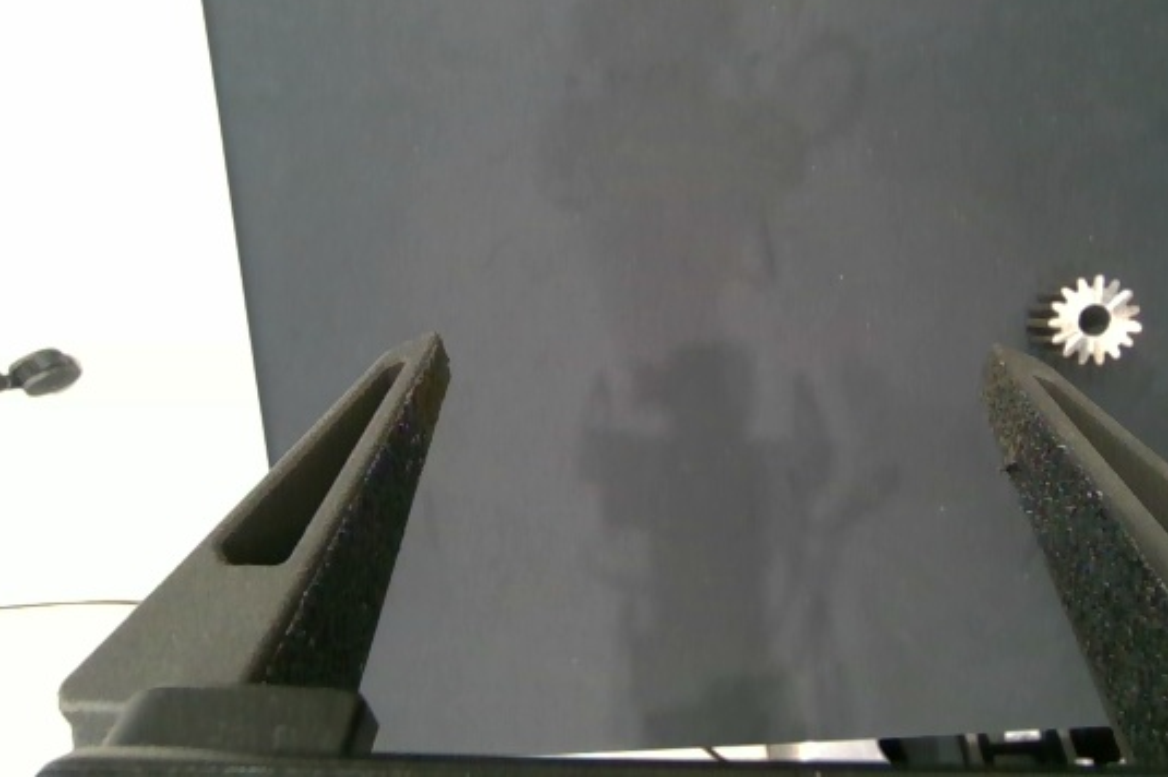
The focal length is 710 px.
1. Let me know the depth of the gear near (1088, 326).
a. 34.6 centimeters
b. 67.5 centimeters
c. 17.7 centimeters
a
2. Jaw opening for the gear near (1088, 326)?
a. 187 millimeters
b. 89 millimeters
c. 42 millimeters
c
